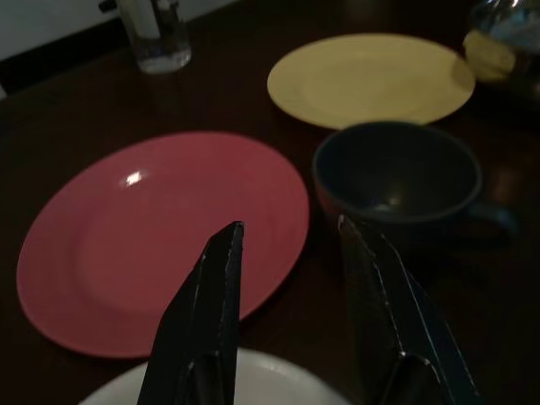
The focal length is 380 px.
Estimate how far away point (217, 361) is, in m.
0.065
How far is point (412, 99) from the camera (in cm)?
37.8
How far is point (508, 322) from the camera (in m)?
0.205
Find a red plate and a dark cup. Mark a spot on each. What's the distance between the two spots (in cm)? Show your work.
Red plate: at (114, 244), depth ~ 27.7 cm
Dark cup: at (406, 178), depth ~ 26.1 cm
Gap in the image plane ~ 21.1 cm
Depth gap = 27.7 - 26.1 = 1.6 cm
Distance = sqrt(gap in the image plane**2 + depth gap**2) = sqrt(21.1**2 + 1.6**2) = 21.2 cm
